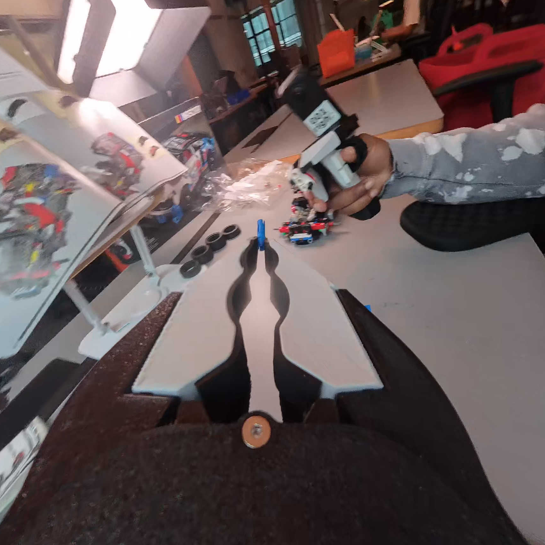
depth from camera for the spot at pixel [423, 46]
(A) 229 cm
(B) 131 cm
(C) 403 cm
(D) 74 cm
=> A
Estimate the camera's range to the spot at pixel [529, 190].
(A) 74 cm
(B) 31 cm
(C) 48 cm
(D) 115 cm
=> B
Check: the spot at pixel [360, 145] nearer than 70 cm to camera?
(A) Yes
(B) No
=> A
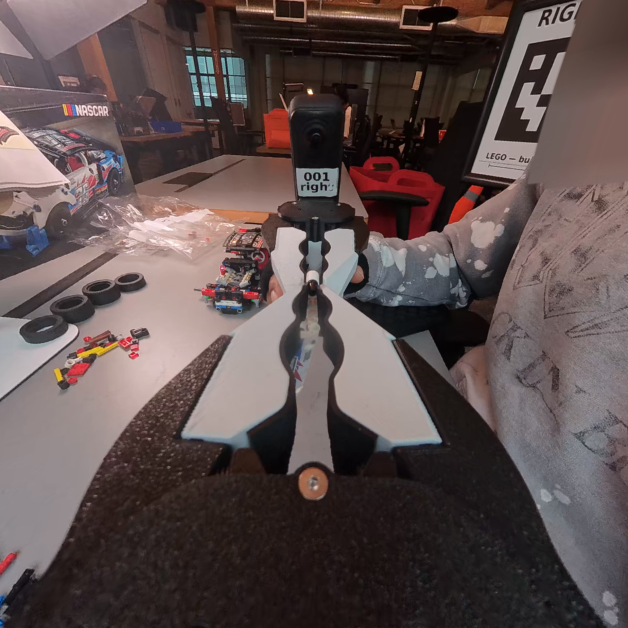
depth from camera for the spot at pixel [305, 2]
(A) 491 cm
(B) 258 cm
(C) 71 cm
(D) 136 cm
=> A
Estimate the camera's range to the spot at pixel [385, 459].
(A) 6 cm
(B) 3 cm
=> A
Check: the spot at pixel [176, 296] nearer than 20 cm to camera?
(A) No
(B) Yes
=> A
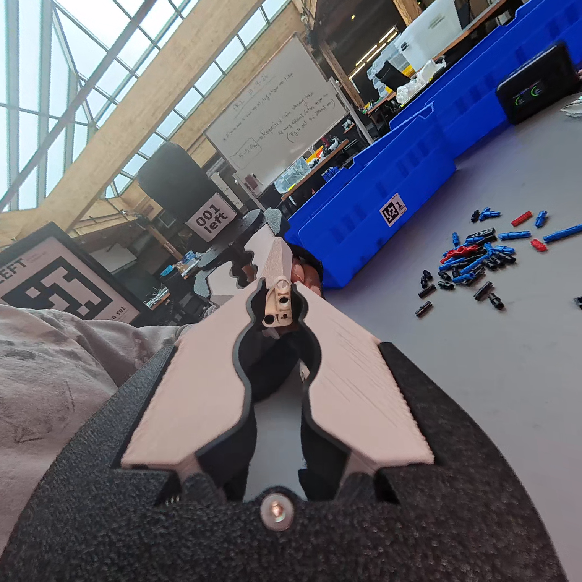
depth from camera for the spot at pixel [14, 353]
(A) 29 cm
(B) 13 cm
(C) 20 cm
(D) 9 cm
=> A
Estimate the camera's range to the spot at pixel [220, 115].
(A) 234 cm
(B) 627 cm
(C) 1025 cm
(D) 383 cm
=> A
Check: the spot at pixel [302, 125] nearer than 300 cm to camera?
(A) No
(B) Yes
=> B
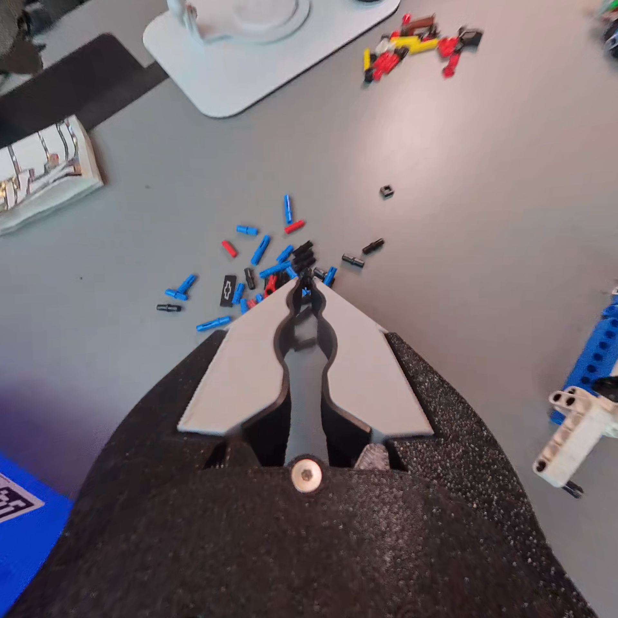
depth from camera for the spot at pixel [265, 117]
(A) 14 cm
(B) 23 cm
=> B
Estimate the camera's range to the spot at pixel [70, 147].
(A) 23 cm
(B) 5 cm
(C) 11 cm
=> A
Check: the spot at pixel [611, 33] nearer than 50 cm to camera?
(A) Yes
(B) No
=> A
